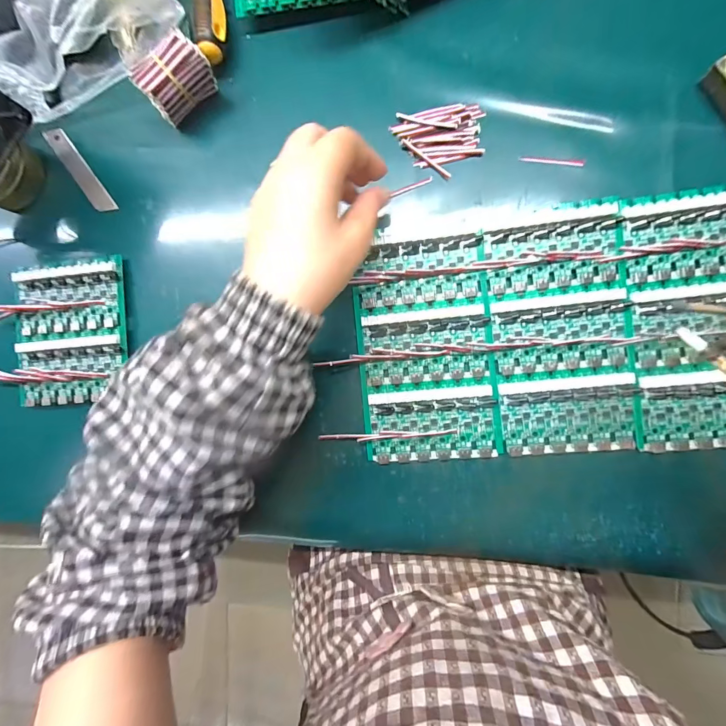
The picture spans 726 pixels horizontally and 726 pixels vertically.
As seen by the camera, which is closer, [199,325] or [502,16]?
[199,325]

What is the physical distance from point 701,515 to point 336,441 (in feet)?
0.915

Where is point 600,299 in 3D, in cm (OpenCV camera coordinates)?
(17.8, -4.8, 27.5)

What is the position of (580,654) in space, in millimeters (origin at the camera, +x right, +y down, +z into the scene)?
(134, 180, 226)

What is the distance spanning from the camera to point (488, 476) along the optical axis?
29.0 cm

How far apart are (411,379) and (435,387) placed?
2.0 centimetres

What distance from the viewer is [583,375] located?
0.278 metres

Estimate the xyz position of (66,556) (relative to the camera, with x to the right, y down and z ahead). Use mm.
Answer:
(-161, 105, 198)

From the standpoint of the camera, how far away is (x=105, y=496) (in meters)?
0.206

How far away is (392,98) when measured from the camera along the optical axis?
296 mm

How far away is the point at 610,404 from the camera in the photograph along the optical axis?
0.277 m

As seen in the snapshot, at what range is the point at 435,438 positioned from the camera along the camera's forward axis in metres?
0.294

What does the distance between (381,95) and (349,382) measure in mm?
234

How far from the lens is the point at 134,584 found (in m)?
0.206

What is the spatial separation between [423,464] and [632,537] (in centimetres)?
16.5

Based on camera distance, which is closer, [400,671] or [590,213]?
[400,671]

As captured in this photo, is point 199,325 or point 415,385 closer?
point 199,325

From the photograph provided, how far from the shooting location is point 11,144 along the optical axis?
30.1cm

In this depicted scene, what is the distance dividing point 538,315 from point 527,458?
4.37 inches

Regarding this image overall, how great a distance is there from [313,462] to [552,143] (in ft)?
1.041

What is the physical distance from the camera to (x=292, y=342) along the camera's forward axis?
0.201m
